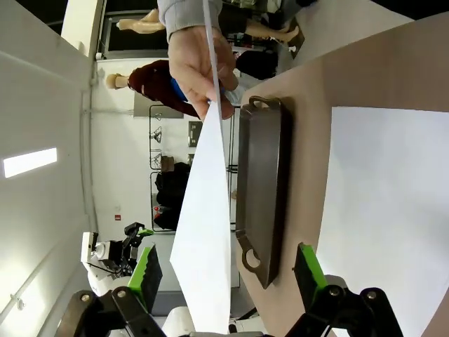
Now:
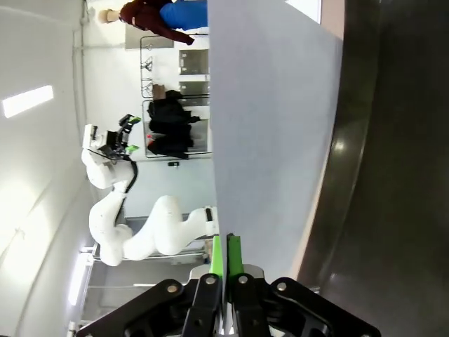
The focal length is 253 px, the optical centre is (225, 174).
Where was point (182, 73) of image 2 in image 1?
[191, 145]
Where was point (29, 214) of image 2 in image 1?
[27, 281]
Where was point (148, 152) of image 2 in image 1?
[155, 225]
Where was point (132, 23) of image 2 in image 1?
[141, 92]
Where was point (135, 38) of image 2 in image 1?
[144, 105]
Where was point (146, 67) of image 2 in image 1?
[155, 137]
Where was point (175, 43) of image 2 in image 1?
[184, 115]
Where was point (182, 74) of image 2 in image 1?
[191, 146]
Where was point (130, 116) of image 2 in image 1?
[139, 226]
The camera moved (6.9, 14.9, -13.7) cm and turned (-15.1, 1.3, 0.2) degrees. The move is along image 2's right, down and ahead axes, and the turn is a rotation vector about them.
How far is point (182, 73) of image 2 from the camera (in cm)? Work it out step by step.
Match in image 1: (191, 145)
Lens distortion: too large to triangulate
Estimated depth ≈ 390.2 cm
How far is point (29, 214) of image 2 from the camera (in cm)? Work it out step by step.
Match in image 1: (27, 281)
Lens distortion: too large to triangulate
Estimated depth ≈ 215.5 cm
